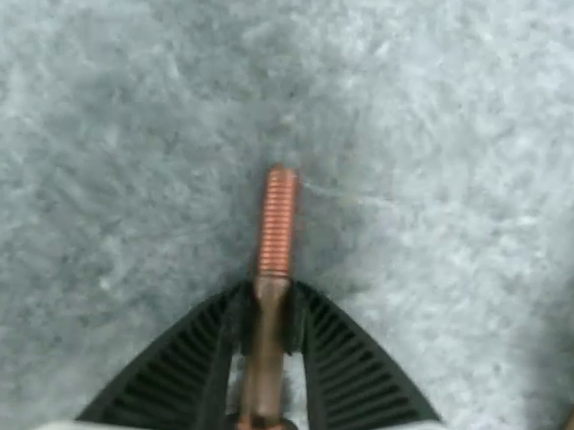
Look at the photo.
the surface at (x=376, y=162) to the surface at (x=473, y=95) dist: 33mm
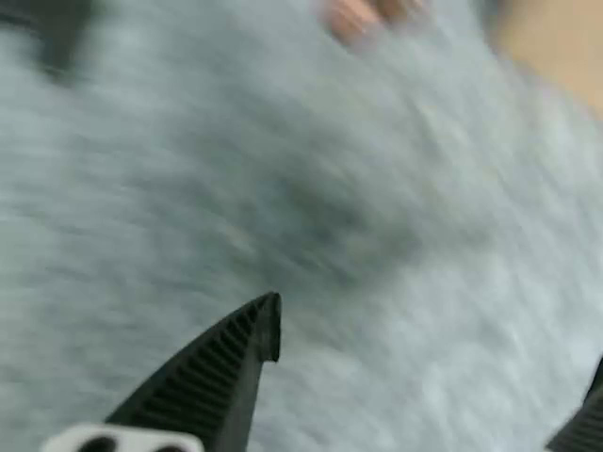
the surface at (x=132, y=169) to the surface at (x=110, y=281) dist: 42mm
